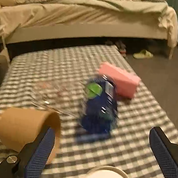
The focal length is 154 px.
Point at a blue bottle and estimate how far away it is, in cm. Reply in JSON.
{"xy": [100, 109], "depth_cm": 24.9}
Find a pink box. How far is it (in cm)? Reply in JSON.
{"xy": [122, 79], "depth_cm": 33.7}
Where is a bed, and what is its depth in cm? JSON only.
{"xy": [82, 17], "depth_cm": 130.1}
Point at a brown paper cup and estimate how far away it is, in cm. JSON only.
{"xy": [25, 129], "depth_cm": 18.9}
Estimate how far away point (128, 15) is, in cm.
134.4
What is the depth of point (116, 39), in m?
1.646
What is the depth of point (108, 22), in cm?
136.1
